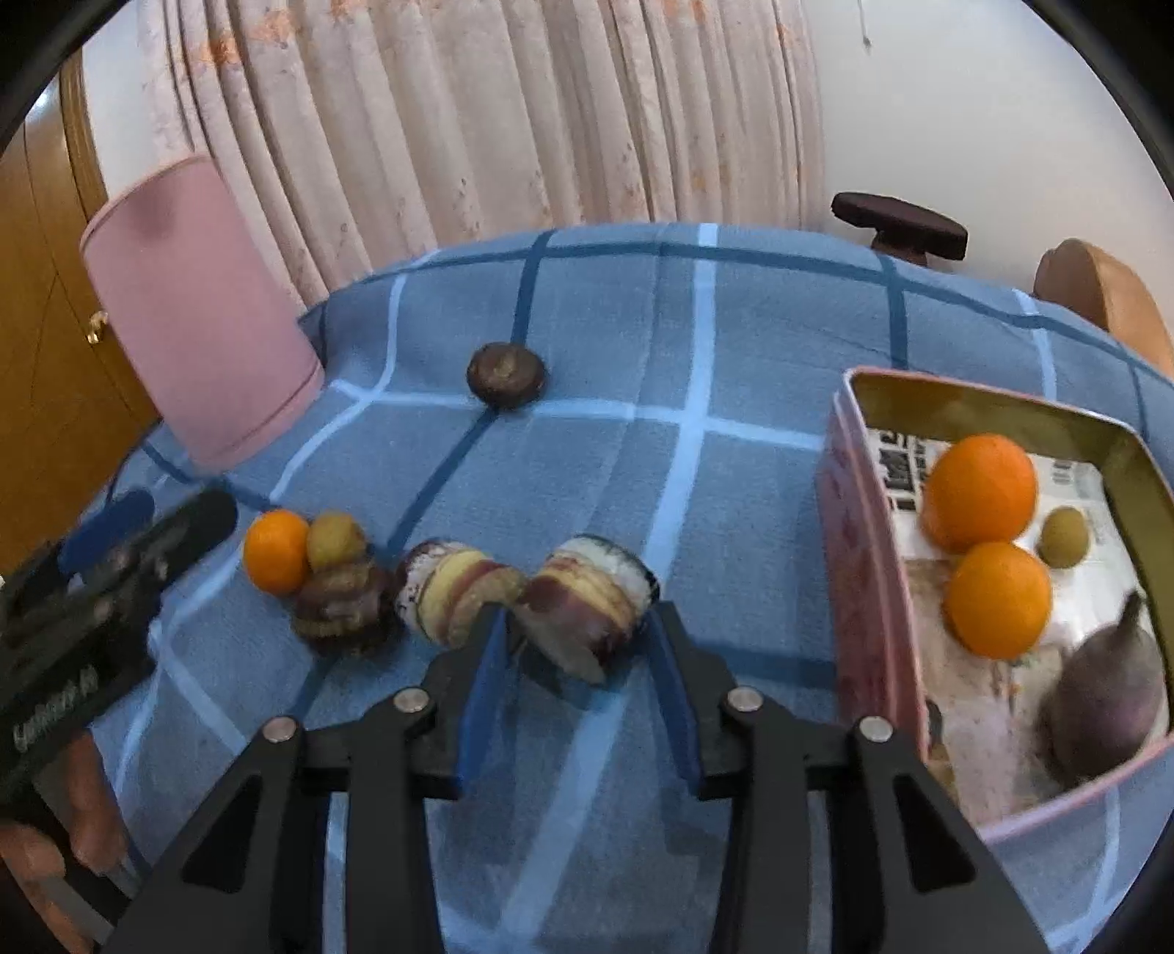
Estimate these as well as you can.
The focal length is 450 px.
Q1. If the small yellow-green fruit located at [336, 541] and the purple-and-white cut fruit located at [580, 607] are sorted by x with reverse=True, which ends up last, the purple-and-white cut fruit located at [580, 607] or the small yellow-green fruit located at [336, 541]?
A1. the small yellow-green fruit

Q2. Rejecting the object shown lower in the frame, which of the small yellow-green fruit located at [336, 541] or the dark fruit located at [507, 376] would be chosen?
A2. the dark fruit

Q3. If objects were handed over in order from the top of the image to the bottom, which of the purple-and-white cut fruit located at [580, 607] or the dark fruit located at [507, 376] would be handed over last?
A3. the purple-and-white cut fruit

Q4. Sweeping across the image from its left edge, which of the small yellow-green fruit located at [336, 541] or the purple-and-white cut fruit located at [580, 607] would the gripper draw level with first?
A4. the small yellow-green fruit

